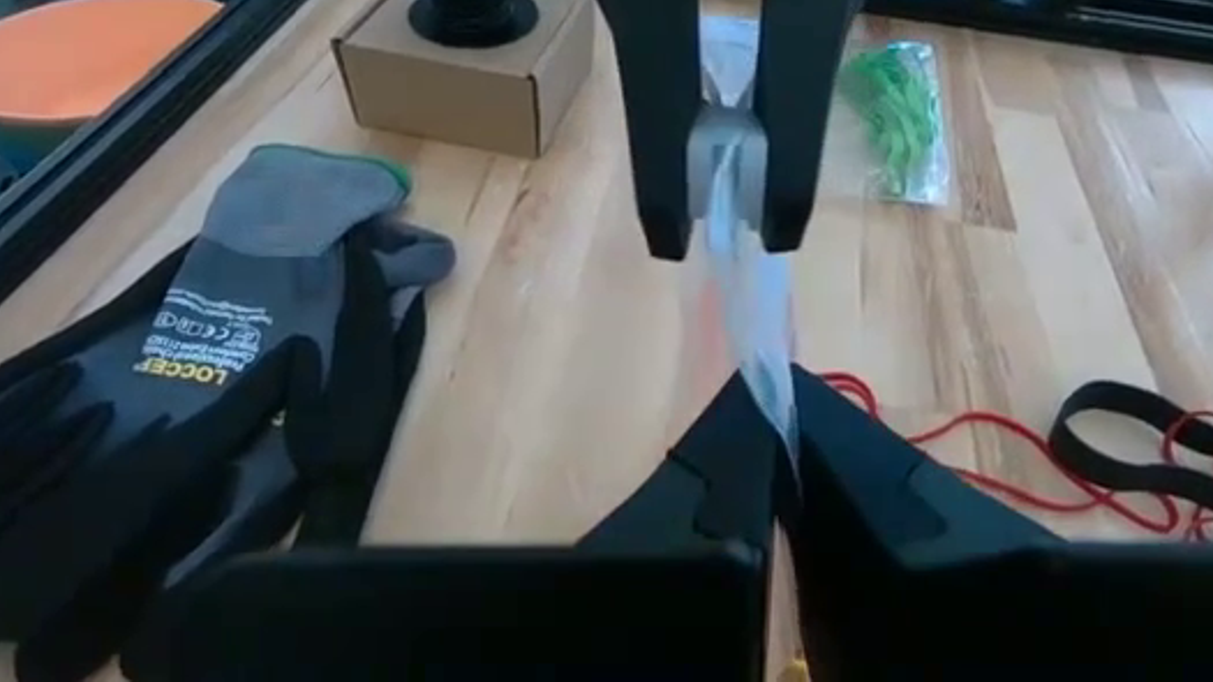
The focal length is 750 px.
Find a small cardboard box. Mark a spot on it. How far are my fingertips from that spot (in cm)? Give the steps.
Where the fingertips would meet: pixel (777, 403), depth ≈ 11.0 cm
Small cardboard box: pixel (484, 100), depth ≈ 38.0 cm
Forward = object depth − fingertip depth = 38.0 − 11.0 = 27.0 cm
Right of the fingertips ≈ -12.4 cm
Down from the fingertips ≈ -10.6 cm
Distance = √(forward² + right² + down²) = √(27.0² + (-12.4)² + (-10.6)²) = 31.5 cm
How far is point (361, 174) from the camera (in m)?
0.34
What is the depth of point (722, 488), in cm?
6.7
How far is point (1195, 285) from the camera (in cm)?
38.5
